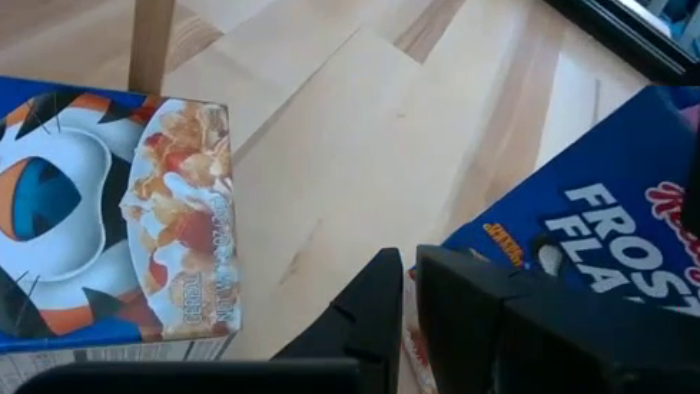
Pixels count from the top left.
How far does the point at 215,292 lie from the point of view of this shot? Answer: 11.2 cm
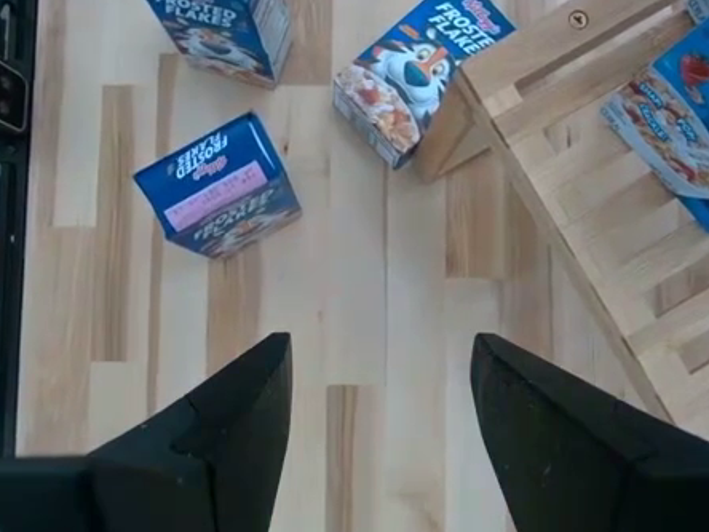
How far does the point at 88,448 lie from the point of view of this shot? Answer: 36.9 cm
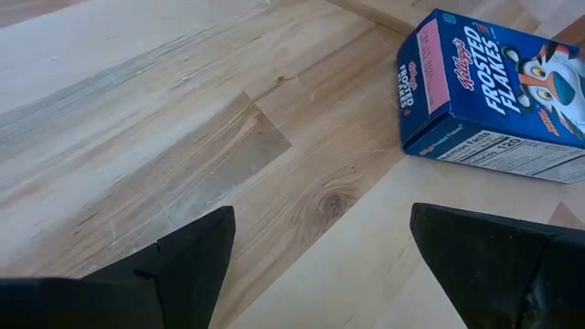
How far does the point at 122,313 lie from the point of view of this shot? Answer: 5.0 cm
